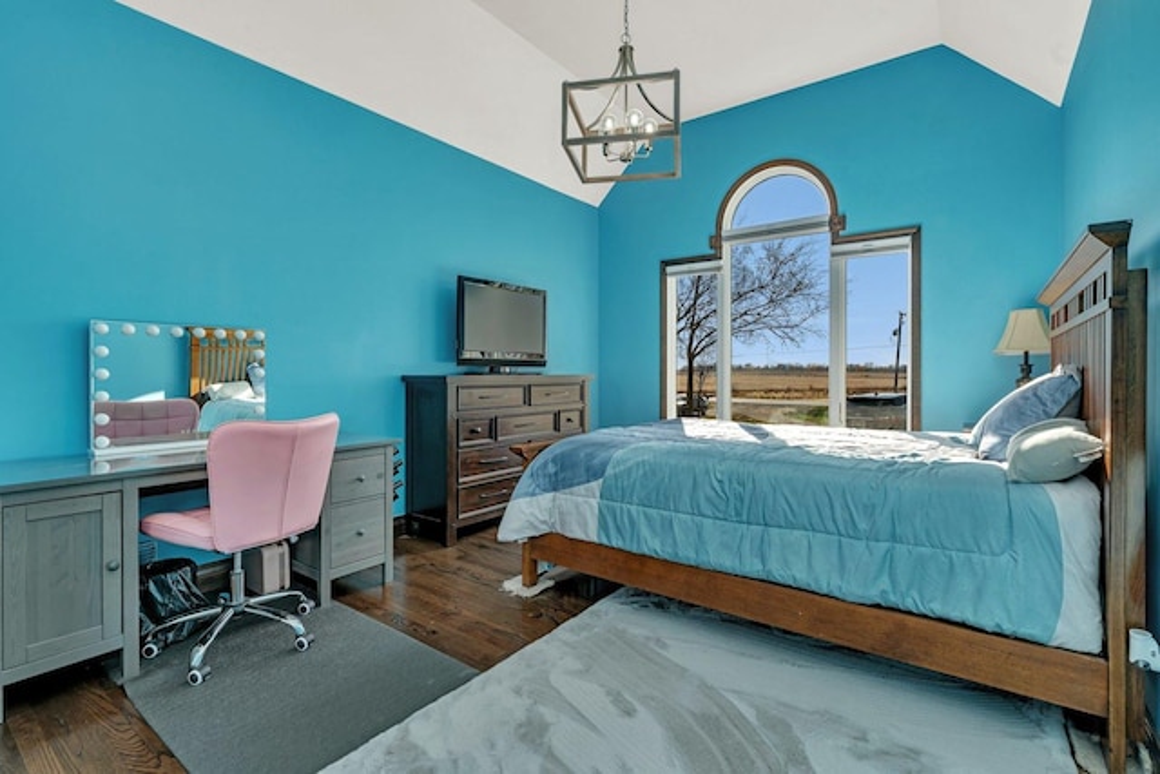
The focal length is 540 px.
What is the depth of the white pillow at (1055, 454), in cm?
160.7
